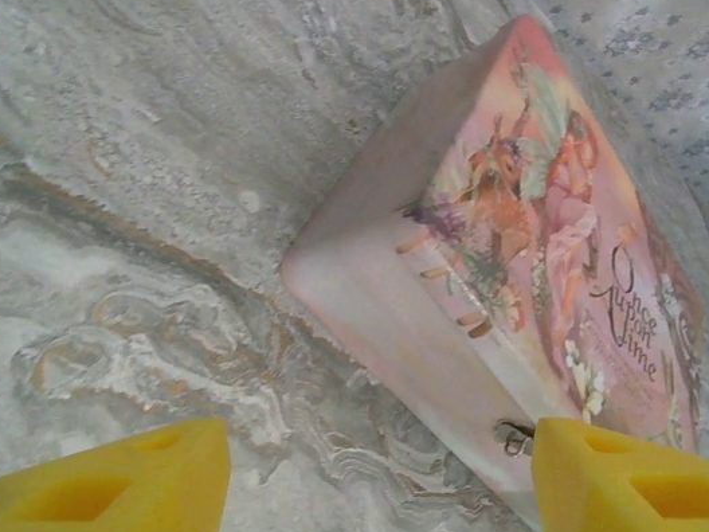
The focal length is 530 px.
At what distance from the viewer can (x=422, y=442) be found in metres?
0.274

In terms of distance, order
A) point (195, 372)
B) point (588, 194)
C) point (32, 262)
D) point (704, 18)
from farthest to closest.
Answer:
1. point (704, 18)
2. point (588, 194)
3. point (195, 372)
4. point (32, 262)

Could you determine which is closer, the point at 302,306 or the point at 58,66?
the point at 58,66

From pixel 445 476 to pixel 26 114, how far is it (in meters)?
0.248

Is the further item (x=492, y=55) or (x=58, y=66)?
(x=492, y=55)

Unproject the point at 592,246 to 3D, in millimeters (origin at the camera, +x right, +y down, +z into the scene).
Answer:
(119, -10, 259)

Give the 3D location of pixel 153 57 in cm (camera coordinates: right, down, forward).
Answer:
(-8.3, -8.7, 21.8)

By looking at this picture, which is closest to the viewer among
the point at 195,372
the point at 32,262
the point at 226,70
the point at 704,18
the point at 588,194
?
the point at 32,262

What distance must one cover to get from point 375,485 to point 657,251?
0.730 ft

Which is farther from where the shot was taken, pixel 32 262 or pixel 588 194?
pixel 588 194

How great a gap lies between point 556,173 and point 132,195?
18.7 centimetres

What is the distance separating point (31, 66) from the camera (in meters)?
0.186

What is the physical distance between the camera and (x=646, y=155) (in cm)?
61.5

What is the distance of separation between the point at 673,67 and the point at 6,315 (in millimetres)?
668

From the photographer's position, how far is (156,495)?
68 mm

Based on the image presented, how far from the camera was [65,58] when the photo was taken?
0.194 meters

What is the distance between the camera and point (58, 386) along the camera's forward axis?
0.567 feet

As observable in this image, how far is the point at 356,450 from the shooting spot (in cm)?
24.5

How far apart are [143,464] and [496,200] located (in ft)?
0.541

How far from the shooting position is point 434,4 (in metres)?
0.371

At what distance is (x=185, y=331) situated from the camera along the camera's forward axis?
20.4 centimetres

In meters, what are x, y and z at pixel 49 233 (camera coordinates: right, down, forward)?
(-0.103, -0.011, 0.180)

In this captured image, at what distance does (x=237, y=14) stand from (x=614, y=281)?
9.13 inches
